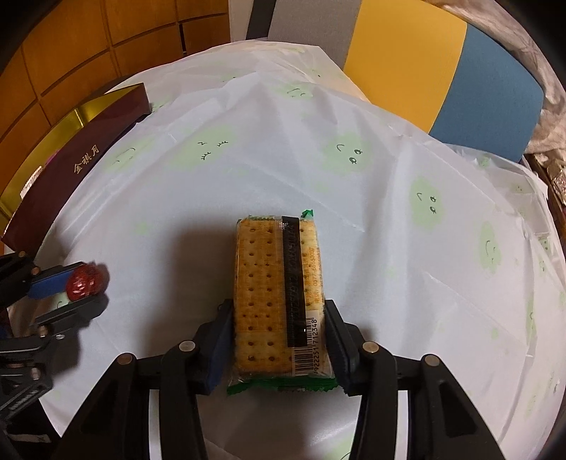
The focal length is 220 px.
Identify the one closer to the camera: the surface at 337,420 or the surface at 244,155.
A) the surface at 337,420
B) the surface at 244,155
Answer:
A) the surface at 337,420
what is the distance from camera to the surface at 166,210 minus the distance to the surface at 293,290
A) 2.1 cm
B) 4.4 cm
Answer:
B) 4.4 cm
What's the distance from my viewpoint to the surface at 349,235?
A) 14.7 cm
B) 1.8 cm
C) 3.6 cm
D) 7.3 cm
Answer:
A) 14.7 cm
Estimate the real-world distance between the surface at 349,235 and the surface at 166,210.
A) 13.7 cm
B) 26.9 cm
Answer:
A) 13.7 cm
what depth is the surface at 415,305 at
A) 12.5 cm
B) 26.3 cm
Answer:
A) 12.5 cm
How far is the surface at 244,155 away from the surface at 417,279?
A) 46.1 cm
B) 28.2 cm
C) 75.2 cm
D) 17.3 cm
Answer:
D) 17.3 cm
Looking at this photo, what's the depth of the surface at 417,279?
A) 22.7 cm
B) 7.8 cm
C) 13.3 cm
Answer:
C) 13.3 cm
how far is it the surface at 415,305 to the surface at 337,420
A) 9.1 cm
B) 17.4 cm
Answer:
A) 9.1 cm
